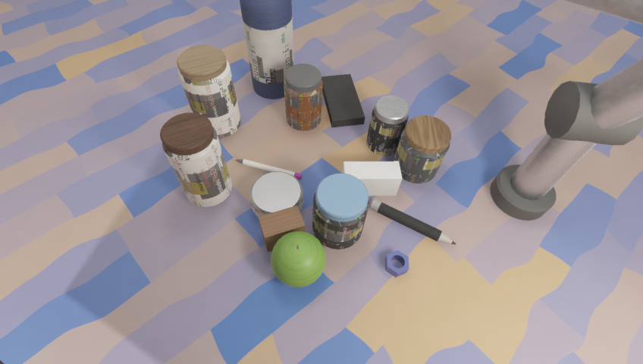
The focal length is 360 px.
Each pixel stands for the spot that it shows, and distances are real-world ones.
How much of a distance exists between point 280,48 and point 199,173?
11.21 inches

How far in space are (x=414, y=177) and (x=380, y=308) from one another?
0.743 feet

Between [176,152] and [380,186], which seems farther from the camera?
[380,186]

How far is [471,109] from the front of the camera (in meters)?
0.745

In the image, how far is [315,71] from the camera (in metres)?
0.626

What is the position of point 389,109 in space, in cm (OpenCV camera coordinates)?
(11.2, -12.0, 59.6)

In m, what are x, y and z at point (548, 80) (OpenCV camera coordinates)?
(0.507, -0.226, 0.806)

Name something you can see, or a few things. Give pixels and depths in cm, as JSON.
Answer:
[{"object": "jar", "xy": [422, 148], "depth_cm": 55.8}, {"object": "pen", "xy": [267, 167], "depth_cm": 63.1}, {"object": "block", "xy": [280, 225], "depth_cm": 52.3}]

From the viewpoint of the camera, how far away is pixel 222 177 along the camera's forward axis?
1.825 ft

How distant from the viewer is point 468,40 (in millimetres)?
883

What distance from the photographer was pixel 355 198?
1.615 ft

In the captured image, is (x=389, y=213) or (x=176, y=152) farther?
(x=389, y=213)

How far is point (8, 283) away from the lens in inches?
20.15

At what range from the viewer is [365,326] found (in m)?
0.495

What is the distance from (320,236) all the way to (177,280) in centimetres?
21.6

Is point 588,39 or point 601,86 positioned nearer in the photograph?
point 601,86

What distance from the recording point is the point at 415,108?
2.435 ft

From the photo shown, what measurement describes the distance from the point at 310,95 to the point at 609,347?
1.866 ft
